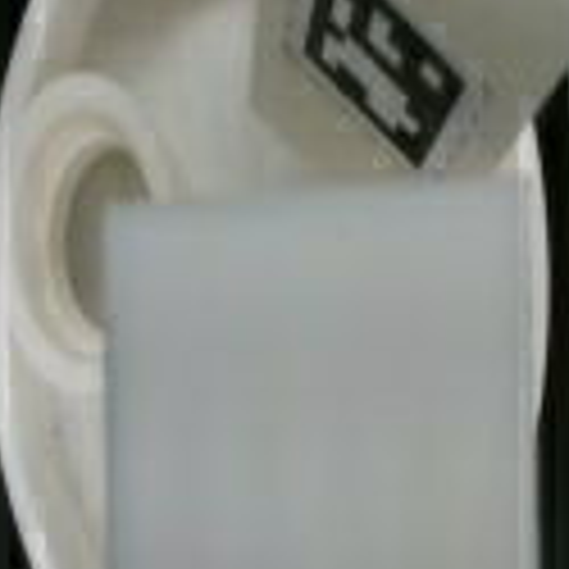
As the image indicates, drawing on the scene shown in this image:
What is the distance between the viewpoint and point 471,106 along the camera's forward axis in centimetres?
8.9

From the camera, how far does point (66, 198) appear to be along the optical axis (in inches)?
5.80

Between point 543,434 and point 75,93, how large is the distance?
0.107 m

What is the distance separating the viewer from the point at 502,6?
0.075 m

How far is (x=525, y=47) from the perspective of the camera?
0.076 meters

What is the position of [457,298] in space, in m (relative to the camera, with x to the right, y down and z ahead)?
(0.014, 0.001, 0.057)

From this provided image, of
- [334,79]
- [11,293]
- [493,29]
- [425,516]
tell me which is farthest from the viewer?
[11,293]

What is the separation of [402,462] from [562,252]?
0.377 feet

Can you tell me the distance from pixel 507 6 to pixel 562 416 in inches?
3.91

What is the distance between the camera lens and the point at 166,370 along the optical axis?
0.058 metres

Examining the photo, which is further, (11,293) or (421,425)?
(11,293)

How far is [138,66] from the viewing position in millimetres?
151

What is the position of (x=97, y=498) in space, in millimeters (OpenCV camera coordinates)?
(-38, 25, 147)

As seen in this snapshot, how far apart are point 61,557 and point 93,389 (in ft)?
0.064

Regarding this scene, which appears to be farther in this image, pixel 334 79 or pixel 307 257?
pixel 334 79

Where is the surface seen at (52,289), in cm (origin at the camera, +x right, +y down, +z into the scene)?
(-4.5, 0.1, 14.1)

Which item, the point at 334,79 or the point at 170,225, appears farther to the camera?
the point at 334,79

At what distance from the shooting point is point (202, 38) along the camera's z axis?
5.93 inches

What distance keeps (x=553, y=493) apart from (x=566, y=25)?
103 millimetres

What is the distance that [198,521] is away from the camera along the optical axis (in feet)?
0.190

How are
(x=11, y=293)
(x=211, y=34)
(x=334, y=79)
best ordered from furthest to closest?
1. (x=211, y=34)
2. (x=11, y=293)
3. (x=334, y=79)

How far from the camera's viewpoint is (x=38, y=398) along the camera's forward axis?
0.459 feet

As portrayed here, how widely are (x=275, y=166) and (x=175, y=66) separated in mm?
24
